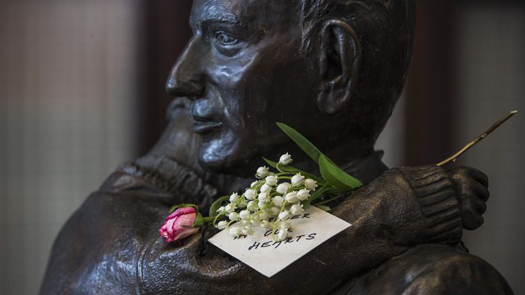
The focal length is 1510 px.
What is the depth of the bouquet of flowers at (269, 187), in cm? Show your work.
Endpoints: (166, 242), (300, 135)
Actual size ≈ 12.8 cm
Size in the image = √((300 - 166)² + (242 - 135)²) = 171 px
Depth = focal length × actual size / size in the image = 1510 × 12.8 / 171 = 113.0 cm
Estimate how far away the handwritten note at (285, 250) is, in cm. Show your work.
Endpoints: (230, 255), (350, 224)
Actual size ≈ 9.0 cm
Size in the image = √((350 - 230)² + (255 - 224)²) = 124 px
Depth = focal length × actual size / size in the image = 1510 × 9.0 / 124 = 109.6 cm
